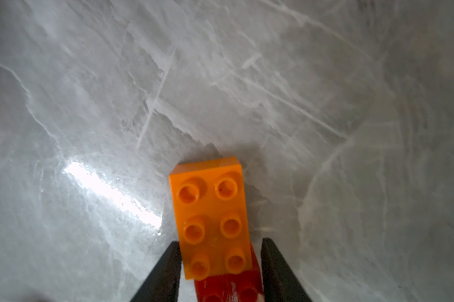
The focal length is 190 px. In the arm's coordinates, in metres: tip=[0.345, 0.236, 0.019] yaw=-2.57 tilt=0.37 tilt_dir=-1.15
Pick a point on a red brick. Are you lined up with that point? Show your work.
Red brick: at (227, 293)
Spot straight below the gripper: (217, 252)
Offset right in the image: about 0.005 m
Offset up in the image: about -0.011 m
Image right, in the arm's axes = (cos(yaw), sin(yaw)) = (cos(-2.57), sin(-2.57)) = (-0.841, -0.541)
Image up, in the arm's axes = (-sin(yaw), cos(yaw)) = (0.541, -0.841)
Move = offset right * image right + offset up * image up = 0.005 * (-0.841, -0.541) + (-0.011) * (0.541, -0.841) = (-0.010, 0.007) m
Goal = tip + move = (0.345, 0.236) + (-0.010, 0.007) = (0.335, 0.243) m
Length of the move = sqrt((-0.010)^2 + 0.007^2) = 0.012 m
Lined up (within 0.02 m)? 0.012 < 0.02, so yes
